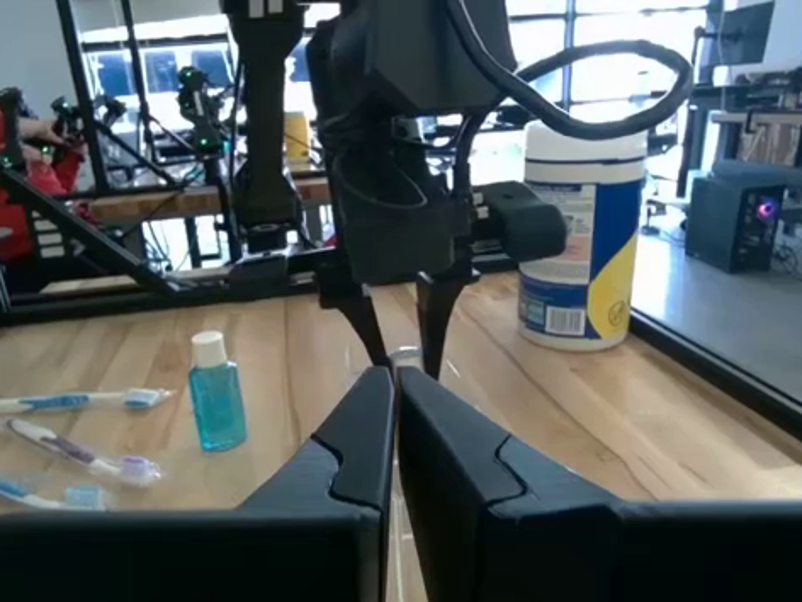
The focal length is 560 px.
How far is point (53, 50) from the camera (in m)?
3.343
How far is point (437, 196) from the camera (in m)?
0.258
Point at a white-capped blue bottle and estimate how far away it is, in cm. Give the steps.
Pixel: (213, 374)
Endpoints: (191, 395), (239, 386)
Apparent size = √((239 - 191)² + (395 - 386)²) = 49 px
Actual size ≈ 3.6 cm
Distance from the camera = focal length · actual size / apparent size = 560 · 3.6 / 49 = 41.1 cm
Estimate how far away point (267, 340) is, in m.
0.600
